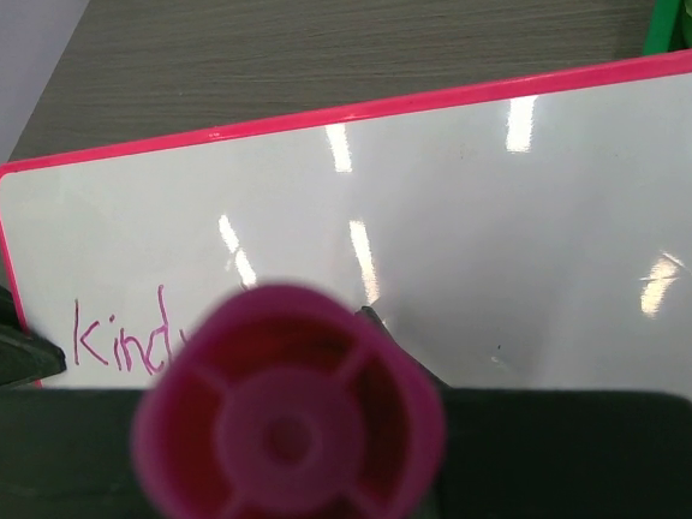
**Question:** How long would a straight line from pixel (470, 132) to pixel (560, 60) be in cm? Roughly is fine. Spell it out.
**Answer:** Twenty-four centimetres

**Question:** Pixel (37, 22) — depth in cm? Roughly is fine. Spell it out.
**Answer:** Sixty-seven centimetres

**Question:** How far does the camera sit from pixel (522, 15) in cm? Roughly is fine. Spell it out.
**Answer:** Thirty-six centimetres

**Question:** Which is the closer of the two, pixel (236, 285) or pixel (312, 381)?
**Answer:** Pixel (312, 381)

**Question:** How much distance separates the camera from pixel (560, 60) in cm? Roughly is fine. Spell it out.
**Answer:** Thirty-three centimetres

